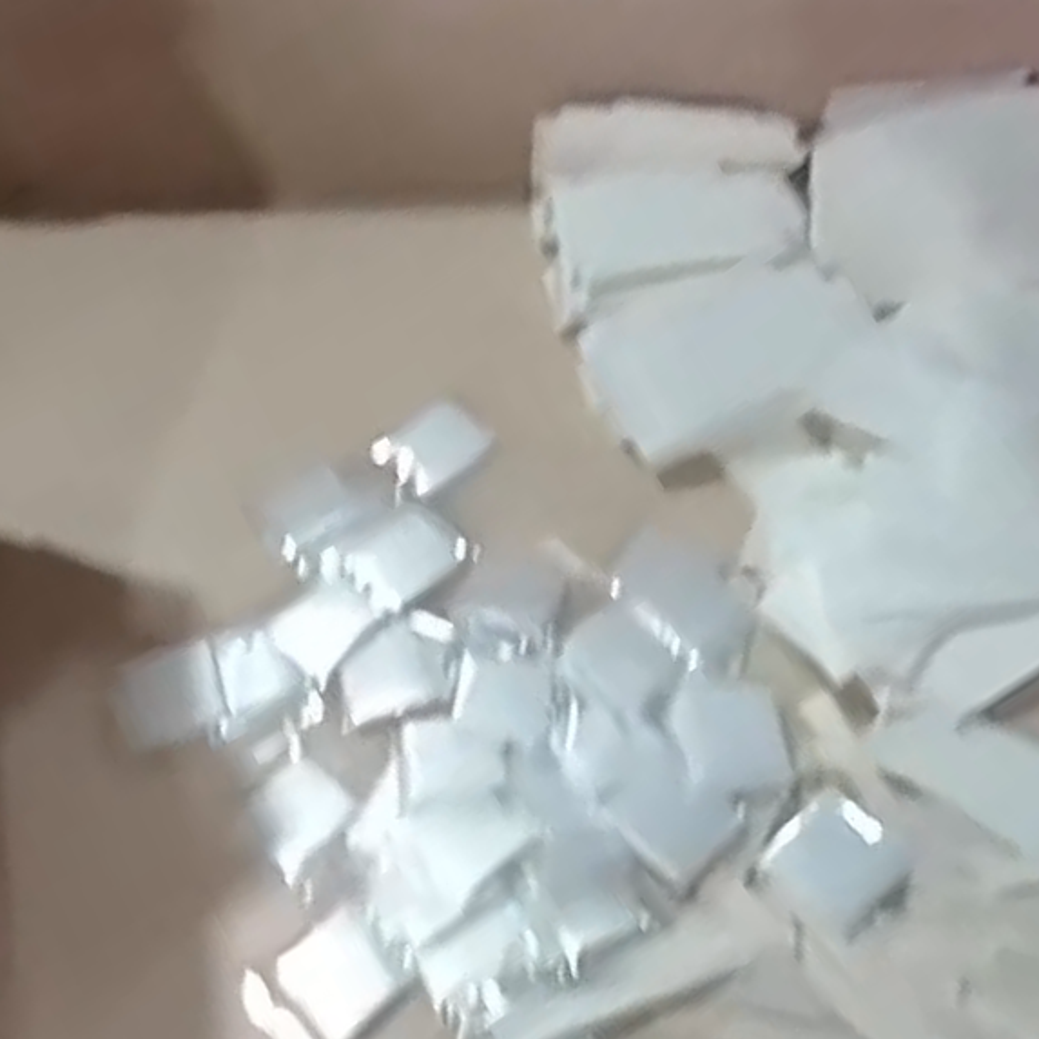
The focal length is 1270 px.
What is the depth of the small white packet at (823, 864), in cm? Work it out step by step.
Opposite edges: (788, 820), (892, 902)
Physical size ≈ 4.8 cm
Size in the image = √((892 − 788)² + (902 − 820)²) = 132 px
Distance from the camera = focal length × physical size / size in the image = 1270 × 4.8 / 132 = 46.2 cm
